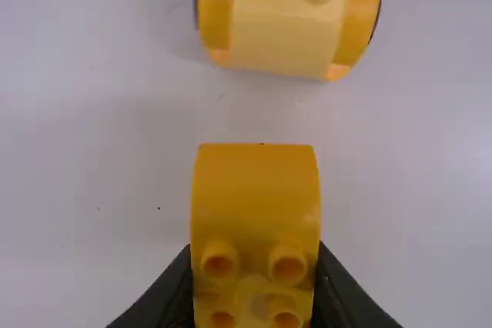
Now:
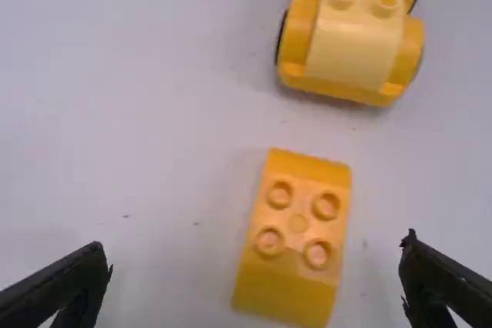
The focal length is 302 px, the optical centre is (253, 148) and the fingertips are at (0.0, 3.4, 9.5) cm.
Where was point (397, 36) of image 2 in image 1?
[338, 19]
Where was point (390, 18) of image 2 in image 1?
[327, 3]
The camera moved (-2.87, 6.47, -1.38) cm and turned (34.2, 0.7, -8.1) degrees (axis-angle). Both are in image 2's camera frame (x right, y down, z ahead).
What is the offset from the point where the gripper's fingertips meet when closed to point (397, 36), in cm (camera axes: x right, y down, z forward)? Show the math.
In image 1: (338, 19)
Lens distortion: small
With the camera's turn undone = (338, 19) rotated by (-34.2, -0.7, 8.1) degrees = (333, 219)
Parallax in y = 219 - 36 = 183 px
Pixels from centre = 219 - 148 = 71 px
Depth = (focal length * move down - pixels from centre * move ahead) / parallax = (302 * 6.47 - 71 * (-1.38)) / 183 = (1953.94 - (-97.98)) / 183 = 2051.92 / 183 = 11.2 cm
Right of the camera = (x - centre x) * depth / focal length = (397 - 253) * 11.2 / 302 = 5.3 cm
Down from the camera = (y - centre y) * depth / focal length = (36 - 148) * 11.2 / 302 = -4.2 cm
Offset = (right, down, depth) - fingertips = (5.3, -4.2, 11.2) - (0.0, 3.4, 9.5) = (5.3, -7.6, 1.7) cm
Would the fingertips close on that exact spot? no
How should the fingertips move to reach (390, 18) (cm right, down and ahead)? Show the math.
In image 1: (327, 3)
Lens distortion: small
With the camera's turn undone = (327, 3) rotated by (-34.2, -0.7, 8.1) degrees = (323, 203)
Parallax in y = 203 - 18 = 185 px
Pixels from centre = 203 - 148 = 55 px
Depth = (focal length * move down - pixels from centre * move ahead) / parallax = (302 * 6.47 - 55 * (-1.38)) / 185 = (1953.94 - (-75.9)) / 185 = 2029.84 / 185 = 11.0 cm
Right of the camera = (x - centre x) * depth / focal length = (390 - 253) * 11.0 / 302 = 5.0 cm
Down from the camera = (y - centre y) * depth / focal length = (18 - 148) * 11.0 / 302 = -4.7 cm
Offset = (right, down, depth) - fingertips = (5.0, -4.7, 11.0) - (0.0, 3.4, 9.5) = (5.0, -8.1, 1.5) cm
Would the fingertips close on that exact spot? no
